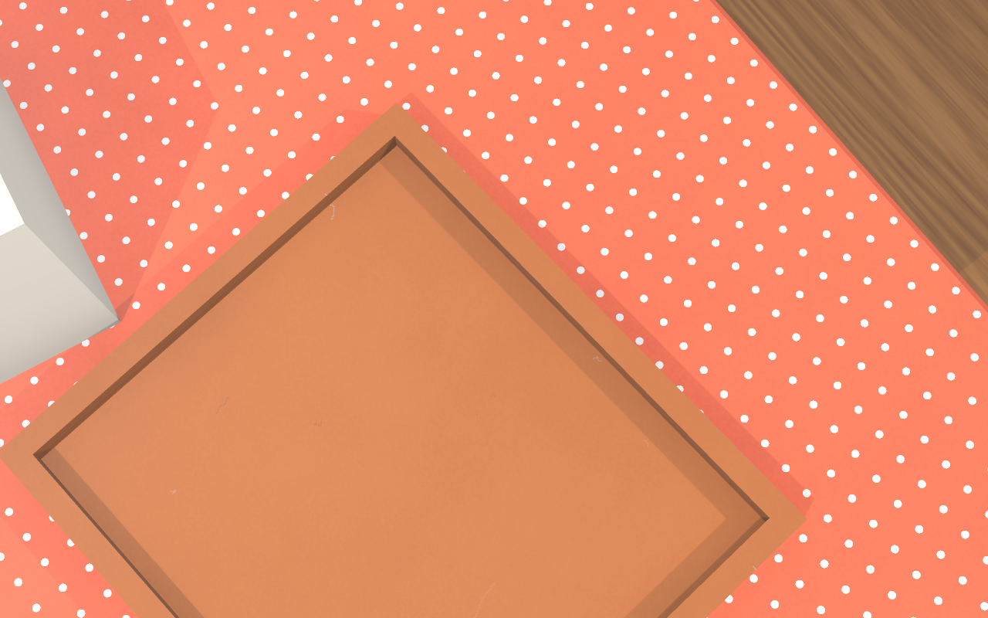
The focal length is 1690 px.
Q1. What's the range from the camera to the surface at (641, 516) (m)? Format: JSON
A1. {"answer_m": 0.422}

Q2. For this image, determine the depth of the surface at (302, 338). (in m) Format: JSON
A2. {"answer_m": 0.435}

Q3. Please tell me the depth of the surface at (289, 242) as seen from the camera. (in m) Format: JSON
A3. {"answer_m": 0.441}

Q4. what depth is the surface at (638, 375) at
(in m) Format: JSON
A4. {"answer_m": 0.423}

